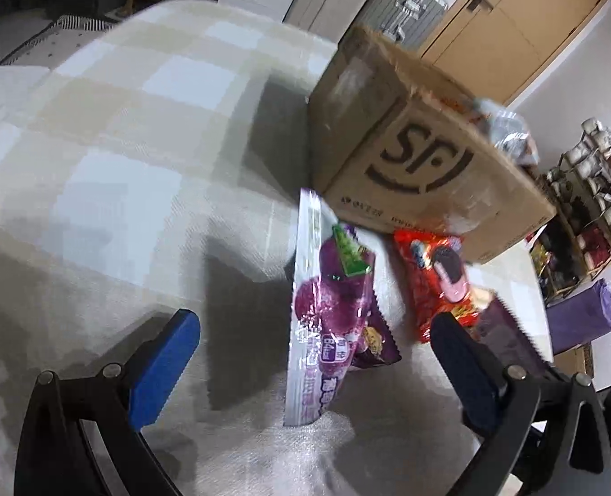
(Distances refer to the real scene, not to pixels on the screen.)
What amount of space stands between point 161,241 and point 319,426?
5.15 inches

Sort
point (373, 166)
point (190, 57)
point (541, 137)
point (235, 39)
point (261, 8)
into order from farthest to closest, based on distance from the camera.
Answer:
point (541, 137)
point (261, 8)
point (235, 39)
point (190, 57)
point (373, 166)

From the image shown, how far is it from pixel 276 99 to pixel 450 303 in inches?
9.62

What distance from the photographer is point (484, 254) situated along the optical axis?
0.243 metres

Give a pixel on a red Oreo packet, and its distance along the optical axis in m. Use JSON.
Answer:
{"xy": [438, 283], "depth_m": 0.190}

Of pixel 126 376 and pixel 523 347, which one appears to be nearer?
pixel 126 376

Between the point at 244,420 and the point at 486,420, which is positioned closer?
the point at 486,420

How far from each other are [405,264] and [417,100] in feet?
0.421

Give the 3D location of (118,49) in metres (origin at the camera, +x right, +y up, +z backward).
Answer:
(-0.212, 0.214, -0.191)

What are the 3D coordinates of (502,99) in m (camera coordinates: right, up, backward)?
(1.738, 1.301, -1.714)

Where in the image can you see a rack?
[605,193]

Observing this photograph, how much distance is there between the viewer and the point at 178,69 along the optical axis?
0.215 metres

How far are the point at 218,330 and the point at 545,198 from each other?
0.897 feet

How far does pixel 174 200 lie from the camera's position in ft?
0.497

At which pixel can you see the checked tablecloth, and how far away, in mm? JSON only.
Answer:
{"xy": [119, 152], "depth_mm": 147}

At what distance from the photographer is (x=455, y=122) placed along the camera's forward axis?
0.396ft

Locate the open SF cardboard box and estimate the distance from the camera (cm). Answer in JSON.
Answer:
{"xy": [412, 152], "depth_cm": 14.1}

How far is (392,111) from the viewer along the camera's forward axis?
122 millimetres

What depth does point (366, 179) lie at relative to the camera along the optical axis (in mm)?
162

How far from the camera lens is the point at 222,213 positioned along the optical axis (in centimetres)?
16.2

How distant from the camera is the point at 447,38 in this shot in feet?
4.679
